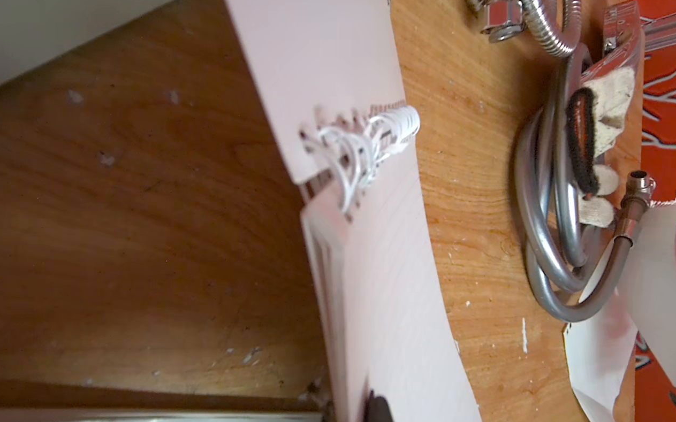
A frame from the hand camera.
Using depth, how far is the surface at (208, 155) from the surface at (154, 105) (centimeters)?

2.2 cm

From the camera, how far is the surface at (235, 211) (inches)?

5.3 in

